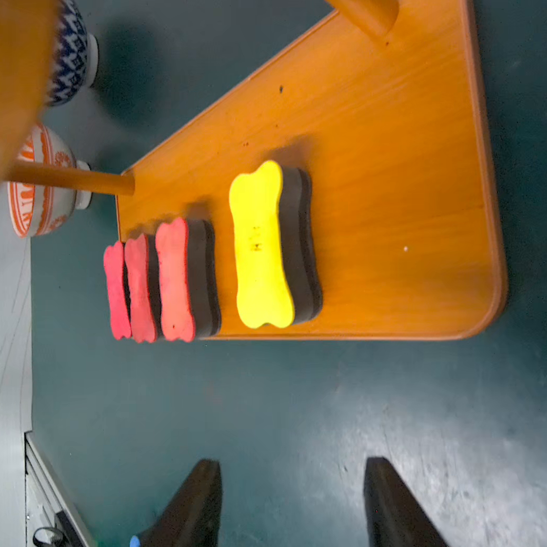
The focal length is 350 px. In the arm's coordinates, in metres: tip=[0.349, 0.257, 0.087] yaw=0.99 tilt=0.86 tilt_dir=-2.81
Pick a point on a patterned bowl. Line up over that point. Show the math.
Patterned bowl: pixel (42, 207)
Where the gripper would land: (411, 418)
Gap right in the image: about -0.330 m
Gap up in the image: about 0.121 m
Image right, in the arm's axes = (cos(yaw), sin(yaw)) = (cos(0.99), sin(0.99)) = (0.549, 0.836)
Image up, in the arm's axes = (-sin(yaw), cos(yaw)) = (-0.836, 0.549)
Move = gap right * image right + gap up * image up = -0.330 * (0.549, 0.836) + 0.121 * (-0.836, 0.549) = (-0.282, -0.209) m
New position = tip + move = (0.349, 0.257) + (-0.282, -0.209) = (0.067, 0.048) m
Distance to move = sqrt((-0.282)^2 + (-0.209)^2) = 0.351 m
Already lined up (within 0.02 m)? 0.351 >= 0.02, so no
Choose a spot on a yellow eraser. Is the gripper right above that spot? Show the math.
Yellow eraser: pixel (263, 295)
Where the gripper would land: (411, 418)
Gap right in the image: about -0.056 m
Gap up in the image: about 0.047 m
Image right, in the arm's axes = (cos(yaw), sin(yaw)) = (cos(0.99), sin(0.99)) = (0.549, 0.836)
Image up, in the arm's axes = (-sin(yaw), cos(yaw)) = (-0.836, 0.549)
Move = gap right * image right + gap up * image up = -0.056 * (0.549, 0.836) + 0.047 * (-0.836, 0.549) = (-0.070, -0.021) m
New position = tip + move = (0.349, 0.257) + (-0.070, -0.021) = (0.279, 0.236) m
Distance to move = sqrt((-0.070)^2 + (-0.021)^2) = 0.073 m
Lined up (within 0.02 m)? 0.073 >= 0.02, so no
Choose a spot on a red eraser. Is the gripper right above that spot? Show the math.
Red eraser: pixel (116, 251)
Where the gripper would land: (411, 418)
Gap right in the image: about -0.215 m
Gap up in the image: about 0.076 m
Image right, in the arm's axes = (cos(yaw), sin(yaw)) = (cos(0.99), sin(0.99)) = (0.549, 0.836)
Image up, in the arm's axes = (-sin(yaw), cos(yaw)) = (-0.836, 0.549)
Move = gap right * image right + gap up * image up = -0.215 * (0.549, 0.836) + 0.076 * (-0.836, 0.549) = (-0.182, -0.138) m
New position = tip + move = (0.349, 0.257) + (-0.182, -0.138) = (0.167, 0.119) m
Distance to move = sqrt((-0.182)^2 + (-0.138)^2) = 0.228 m
Lined up (within 0.02 m)? 0.228 >= 0.02, so no
